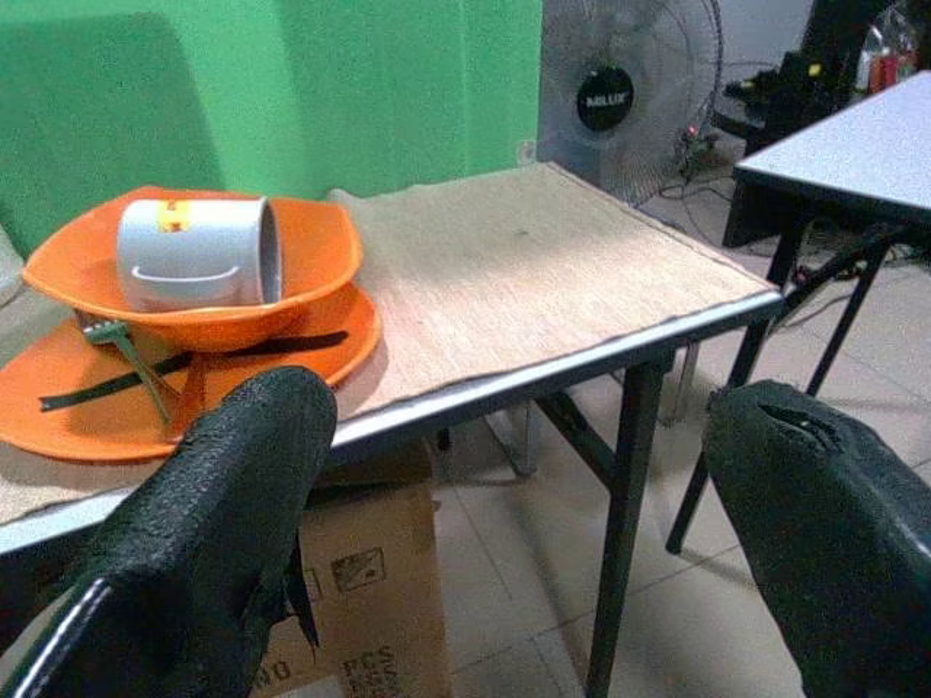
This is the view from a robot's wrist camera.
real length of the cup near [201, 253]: 10.0 centimeters
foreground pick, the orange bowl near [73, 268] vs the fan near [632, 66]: the orange bowl
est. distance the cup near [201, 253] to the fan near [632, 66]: 80.4 centimeters
